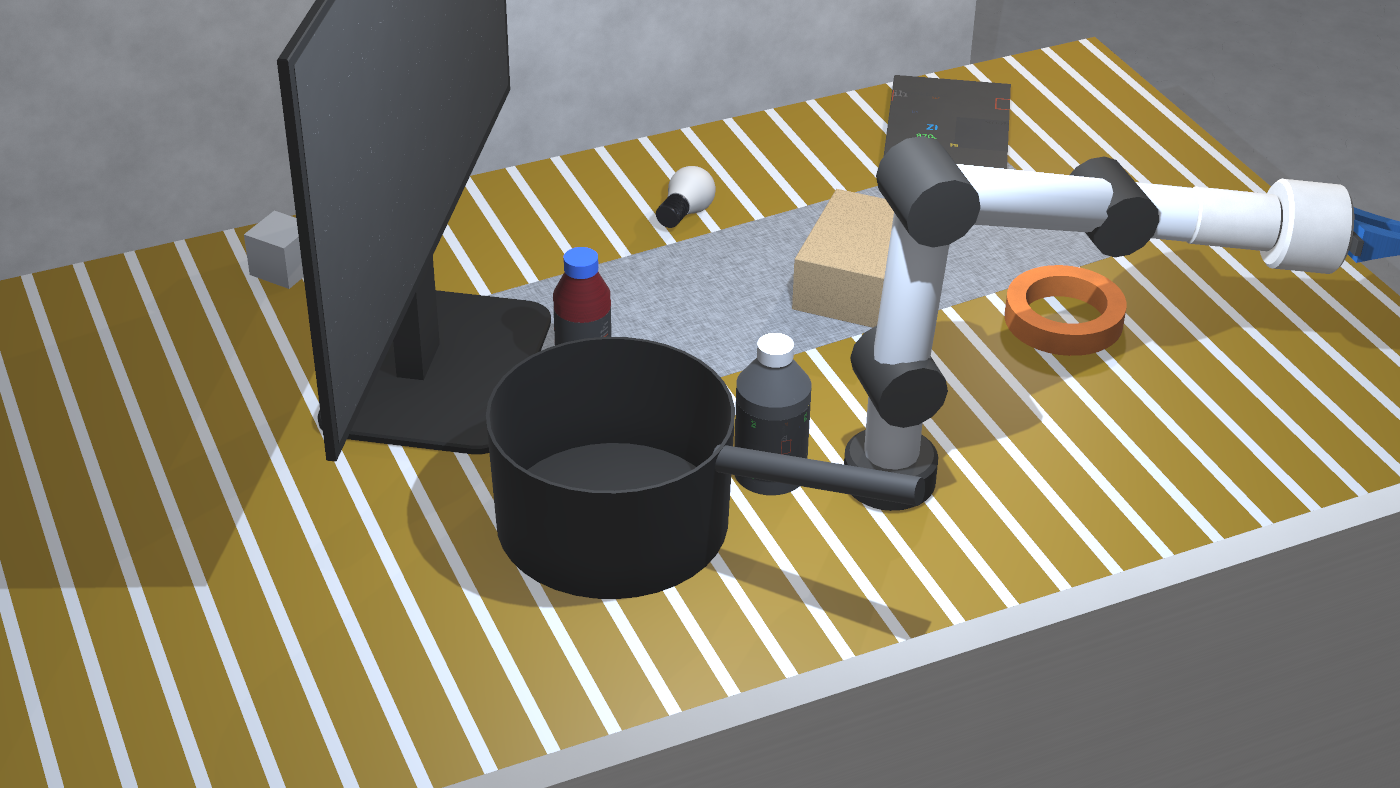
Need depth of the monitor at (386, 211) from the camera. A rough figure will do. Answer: About 172cm.
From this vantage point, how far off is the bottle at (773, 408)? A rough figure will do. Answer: About 178cm.
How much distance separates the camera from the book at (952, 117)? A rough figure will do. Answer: About 230cm.
